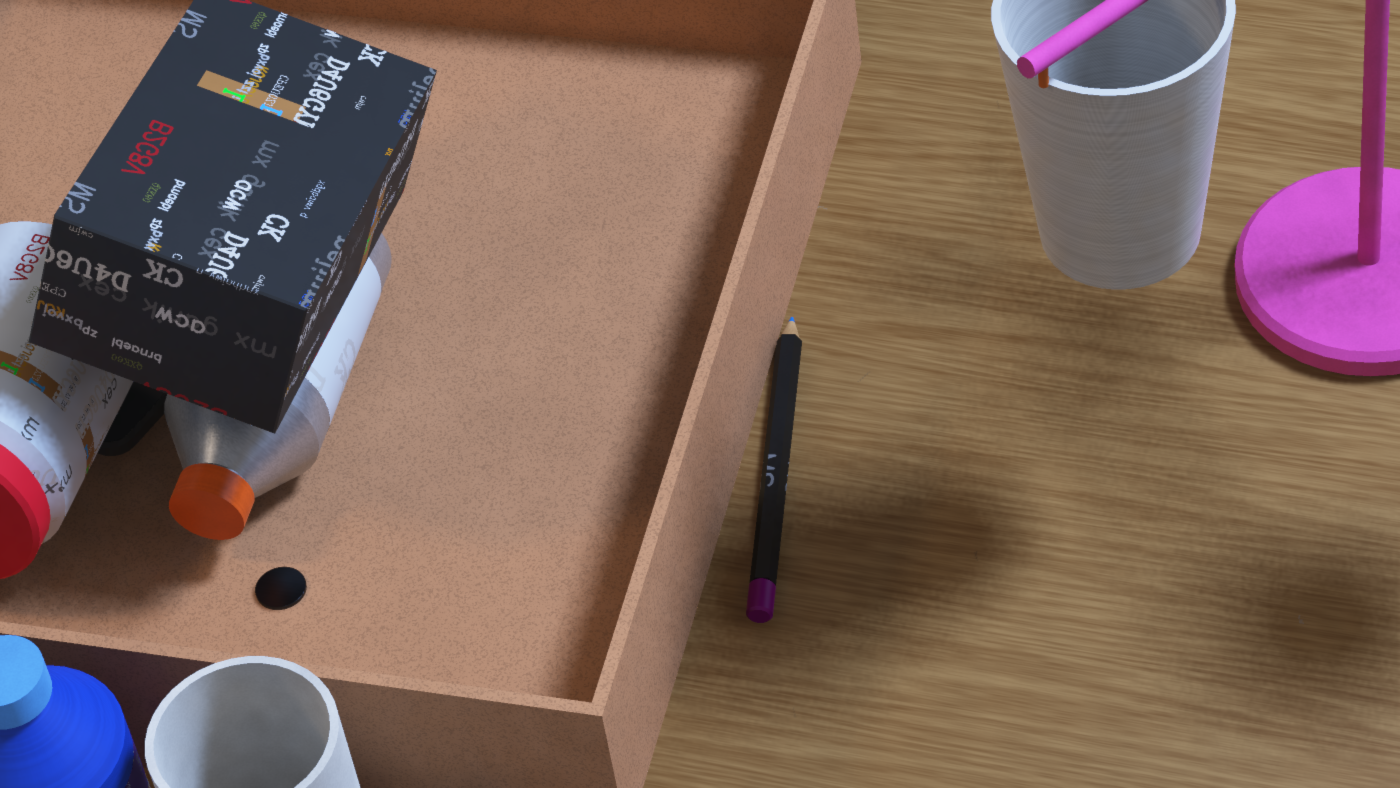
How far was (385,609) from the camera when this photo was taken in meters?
1.493

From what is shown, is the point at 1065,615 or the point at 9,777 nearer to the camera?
the point at 9,777

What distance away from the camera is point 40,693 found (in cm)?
131.8

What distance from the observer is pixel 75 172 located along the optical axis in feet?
5.462

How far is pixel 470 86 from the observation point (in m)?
1.673

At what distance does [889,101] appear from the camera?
1.645 metres

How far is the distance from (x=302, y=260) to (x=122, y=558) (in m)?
0.170

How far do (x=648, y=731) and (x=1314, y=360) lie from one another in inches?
11.99

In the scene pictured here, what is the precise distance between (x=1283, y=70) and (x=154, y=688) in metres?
0.546

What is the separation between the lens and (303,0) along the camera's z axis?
1.709 metres

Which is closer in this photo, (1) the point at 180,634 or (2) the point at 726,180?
(1) the point at 180,634

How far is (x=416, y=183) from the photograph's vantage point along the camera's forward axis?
5.378ft

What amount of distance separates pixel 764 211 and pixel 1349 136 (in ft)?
0.849

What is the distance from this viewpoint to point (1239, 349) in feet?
5.042

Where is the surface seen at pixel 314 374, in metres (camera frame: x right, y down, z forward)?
(-0.149, -0.008, 1.512)

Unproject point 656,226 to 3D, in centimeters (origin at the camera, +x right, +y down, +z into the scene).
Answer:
(-1.8, -6.9, 160.9)

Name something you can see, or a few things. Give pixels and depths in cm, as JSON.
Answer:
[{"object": "coin", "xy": [280, 588], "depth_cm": 150.3}, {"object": "cup", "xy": [1119, 144], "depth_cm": 130.8}]

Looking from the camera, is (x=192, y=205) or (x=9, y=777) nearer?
(x=9, y=777)
